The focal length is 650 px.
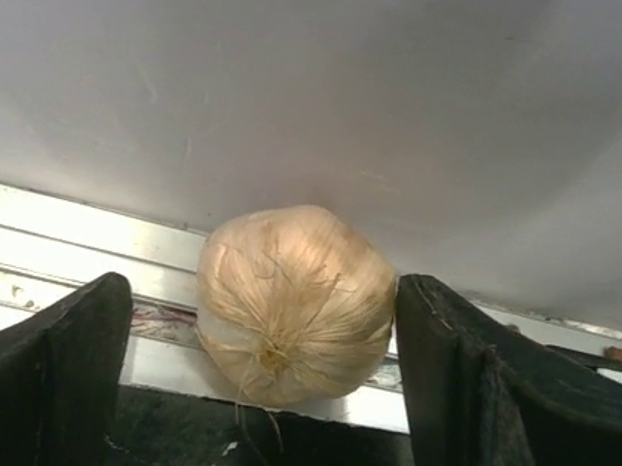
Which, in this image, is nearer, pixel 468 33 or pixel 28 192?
pixel 468 33

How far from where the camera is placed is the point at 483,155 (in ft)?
0.380

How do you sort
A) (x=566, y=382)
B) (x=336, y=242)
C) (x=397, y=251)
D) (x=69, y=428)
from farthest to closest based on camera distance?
(x=397, y=251) → (x=336, y=242) → (x=69, y=428) → (x=566, y=382)

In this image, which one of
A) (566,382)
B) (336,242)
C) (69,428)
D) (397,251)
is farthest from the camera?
(397,251)

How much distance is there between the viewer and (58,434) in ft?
0.331

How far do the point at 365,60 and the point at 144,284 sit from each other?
3.27 inches

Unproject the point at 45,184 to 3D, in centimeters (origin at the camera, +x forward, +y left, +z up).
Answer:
(14.8, 6.2, 1.1)

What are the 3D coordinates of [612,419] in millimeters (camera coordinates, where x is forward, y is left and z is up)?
(62, -29, -18)

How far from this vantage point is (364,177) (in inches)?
5.03

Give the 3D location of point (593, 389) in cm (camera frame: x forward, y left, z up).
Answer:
(7.9, -3.4, -1.9)

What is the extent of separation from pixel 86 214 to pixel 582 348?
15.5 centimetres

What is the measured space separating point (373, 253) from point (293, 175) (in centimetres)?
2.5

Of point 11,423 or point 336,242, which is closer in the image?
point 11,423

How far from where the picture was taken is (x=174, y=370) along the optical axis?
0.485 feet

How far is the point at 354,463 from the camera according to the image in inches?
6.03

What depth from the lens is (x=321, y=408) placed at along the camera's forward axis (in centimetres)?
15.4

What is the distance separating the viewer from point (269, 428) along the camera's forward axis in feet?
0.491

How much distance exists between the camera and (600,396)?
0.248 feet

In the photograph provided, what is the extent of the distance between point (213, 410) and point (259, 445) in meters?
0.013

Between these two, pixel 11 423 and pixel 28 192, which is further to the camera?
pixel 28 192

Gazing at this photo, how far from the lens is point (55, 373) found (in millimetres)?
99

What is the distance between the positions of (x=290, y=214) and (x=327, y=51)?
50 mm

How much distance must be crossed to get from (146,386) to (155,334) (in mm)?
12
